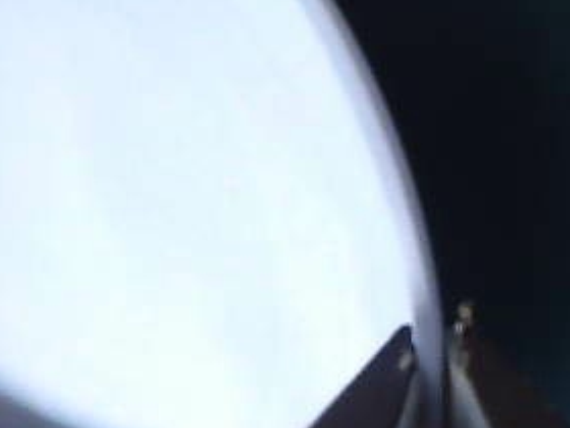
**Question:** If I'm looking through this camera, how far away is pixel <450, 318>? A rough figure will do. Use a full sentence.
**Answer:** From the viewpoint of this photo, pixel <450, 318> is 0.18 metres away.

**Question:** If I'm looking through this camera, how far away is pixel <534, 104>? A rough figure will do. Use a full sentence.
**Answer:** From the viewpoint of this photo, pixel <534, 104> is 0.16 metres away.

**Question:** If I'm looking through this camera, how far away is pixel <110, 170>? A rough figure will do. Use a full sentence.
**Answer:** From the viewpoint of this photo, pixel <110, 170> is 0.18 metres away.

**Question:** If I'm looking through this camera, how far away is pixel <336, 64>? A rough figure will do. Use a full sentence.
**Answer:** From the viewpoint of this photo, pixel <336, 64> is 0.12 metres away.

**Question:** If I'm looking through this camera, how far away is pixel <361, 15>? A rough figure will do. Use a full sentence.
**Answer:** From the viewpoint of this photo, pixel <361, 15> is 0.18 metres away.

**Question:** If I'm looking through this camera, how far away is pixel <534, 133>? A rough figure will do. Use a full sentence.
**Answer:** From the viewpoint of this photo, pixel <534, 133> is 0.17 metres away.

